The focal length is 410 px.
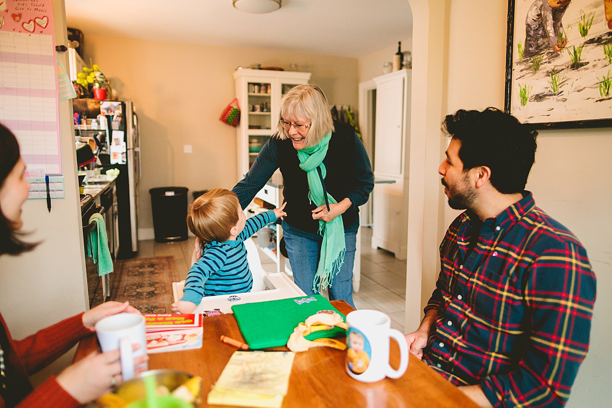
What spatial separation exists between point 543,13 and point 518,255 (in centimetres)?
94

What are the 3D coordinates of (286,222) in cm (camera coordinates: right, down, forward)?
(-10, 9, 200)

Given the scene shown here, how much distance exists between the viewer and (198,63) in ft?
18.2

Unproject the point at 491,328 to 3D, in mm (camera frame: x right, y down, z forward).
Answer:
(450, 302, 1003)

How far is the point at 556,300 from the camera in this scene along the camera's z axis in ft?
2.86

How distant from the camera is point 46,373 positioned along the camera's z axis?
1.56 meters

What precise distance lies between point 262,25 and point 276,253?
8.55ft

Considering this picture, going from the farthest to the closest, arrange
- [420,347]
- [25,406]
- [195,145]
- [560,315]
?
[195,145] → [420,347] → [560,315] → [25,406]

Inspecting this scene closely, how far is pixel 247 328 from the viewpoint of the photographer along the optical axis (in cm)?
98

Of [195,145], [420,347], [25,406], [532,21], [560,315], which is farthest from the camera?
[195,145]

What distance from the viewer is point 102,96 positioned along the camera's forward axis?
4.34 metres

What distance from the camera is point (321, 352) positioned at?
35.1 inches

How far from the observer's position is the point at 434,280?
1.95 metres

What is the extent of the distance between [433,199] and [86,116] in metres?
3.84

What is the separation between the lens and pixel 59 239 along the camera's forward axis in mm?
1592

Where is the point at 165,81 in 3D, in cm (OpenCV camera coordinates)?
(-182, -159, 539)

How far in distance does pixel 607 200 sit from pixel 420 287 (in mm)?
925

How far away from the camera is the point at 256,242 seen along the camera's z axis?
5.29 m

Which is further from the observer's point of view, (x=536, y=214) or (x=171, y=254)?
(x=171, y=254)

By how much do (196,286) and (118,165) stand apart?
12.1ft

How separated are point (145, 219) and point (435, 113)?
180 inches

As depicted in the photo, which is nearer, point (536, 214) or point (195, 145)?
point (536, 214)

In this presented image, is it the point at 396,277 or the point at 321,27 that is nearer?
the point at 396,277
